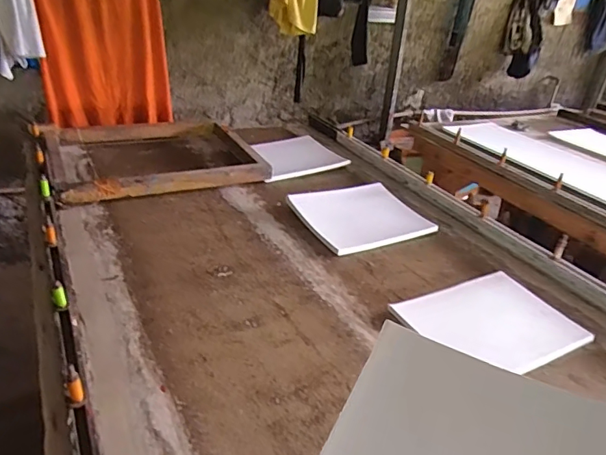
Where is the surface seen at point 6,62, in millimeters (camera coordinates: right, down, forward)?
(-1111, -618, 1778)

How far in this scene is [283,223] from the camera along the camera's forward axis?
1055 millimetres

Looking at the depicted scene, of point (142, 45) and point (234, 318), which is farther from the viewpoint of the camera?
point (142, 45)

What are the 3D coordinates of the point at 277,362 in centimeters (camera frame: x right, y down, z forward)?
(-3.7, 19.8, 69.7)

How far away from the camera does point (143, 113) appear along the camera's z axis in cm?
206.7

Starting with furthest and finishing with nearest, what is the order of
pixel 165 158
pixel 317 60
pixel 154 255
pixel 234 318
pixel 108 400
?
pixel 317 60 > pixel 165 158 > pixel 154 255 > pixel 234 318 > pixel 108 400

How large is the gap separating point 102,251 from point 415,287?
59.8cm

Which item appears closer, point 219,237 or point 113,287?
point 113,287

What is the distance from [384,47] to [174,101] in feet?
4.113

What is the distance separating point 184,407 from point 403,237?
23.79 inches

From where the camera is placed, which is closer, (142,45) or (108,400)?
(108,400)

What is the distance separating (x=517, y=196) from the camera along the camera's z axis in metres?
1.509

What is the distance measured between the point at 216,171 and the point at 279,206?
0.595 ft

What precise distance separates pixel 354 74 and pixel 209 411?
7.889 feet

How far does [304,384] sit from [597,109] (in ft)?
7.861

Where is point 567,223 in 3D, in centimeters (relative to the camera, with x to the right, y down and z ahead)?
(76.8, -1.2, 137.7)

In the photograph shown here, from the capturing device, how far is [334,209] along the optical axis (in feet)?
3.618

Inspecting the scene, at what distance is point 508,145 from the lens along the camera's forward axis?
1.605 m

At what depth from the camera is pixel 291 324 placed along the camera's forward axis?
2.531 feet

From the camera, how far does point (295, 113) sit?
262.0 centimetres

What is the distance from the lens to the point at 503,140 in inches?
65.65

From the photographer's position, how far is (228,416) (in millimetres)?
611

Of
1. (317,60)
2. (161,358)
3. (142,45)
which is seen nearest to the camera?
(161,358)
